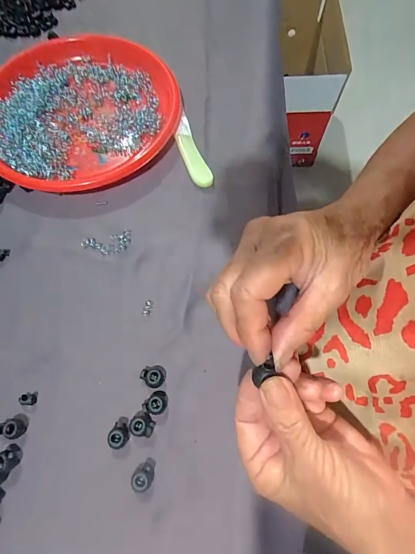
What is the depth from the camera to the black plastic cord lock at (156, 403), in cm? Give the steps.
Edges: (165, 391), (148, 413)
True size parallel to the image plane: about 2.2 cm
Apparent size = sqrt((165 - 148)^2 + (413 - 391)^2) = 28 px
Focal length: about 340 px
Distance = focal length * true size / apparent size = 340 * 2.2 / 28 = 26.7 cm
